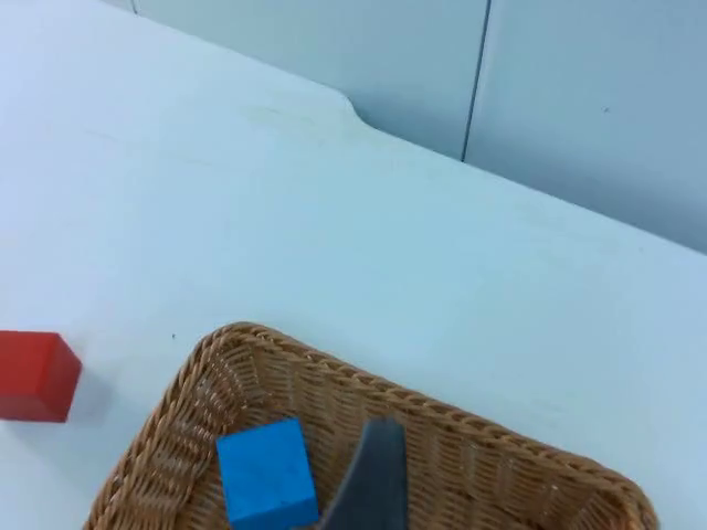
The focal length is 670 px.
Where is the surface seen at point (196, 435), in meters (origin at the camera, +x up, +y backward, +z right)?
(-0.098, -0.438, -0.101)

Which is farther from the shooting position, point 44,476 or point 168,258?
point 168,258

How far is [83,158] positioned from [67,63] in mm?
146

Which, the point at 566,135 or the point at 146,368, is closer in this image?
the point at 146,368

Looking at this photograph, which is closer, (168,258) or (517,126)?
(168,258)

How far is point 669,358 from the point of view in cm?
50.0

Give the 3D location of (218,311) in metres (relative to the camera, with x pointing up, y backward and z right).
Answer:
(-0.022, -0.529, -0.105)

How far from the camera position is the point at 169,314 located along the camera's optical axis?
0.53m

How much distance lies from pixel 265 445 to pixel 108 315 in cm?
20.7

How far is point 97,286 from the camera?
546mm

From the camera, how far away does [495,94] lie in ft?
1.91

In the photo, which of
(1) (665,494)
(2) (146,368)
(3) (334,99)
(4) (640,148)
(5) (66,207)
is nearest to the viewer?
(1) (665,494)

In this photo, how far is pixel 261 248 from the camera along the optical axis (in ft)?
1.85

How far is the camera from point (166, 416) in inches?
16.26

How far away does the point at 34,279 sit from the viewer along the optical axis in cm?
55.0

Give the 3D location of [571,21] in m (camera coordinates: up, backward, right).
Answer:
(0.193, -0.498, 0.161)

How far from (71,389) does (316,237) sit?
0.729 ft

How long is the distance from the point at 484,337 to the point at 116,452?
277 mm

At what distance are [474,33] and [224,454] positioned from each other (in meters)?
0.38

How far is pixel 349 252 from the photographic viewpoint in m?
0.56

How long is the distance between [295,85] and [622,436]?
44.6cm

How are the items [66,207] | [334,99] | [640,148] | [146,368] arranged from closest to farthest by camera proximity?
[146,368]
[640,148]
[66,207]
[334,99]

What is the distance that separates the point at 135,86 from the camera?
685mm
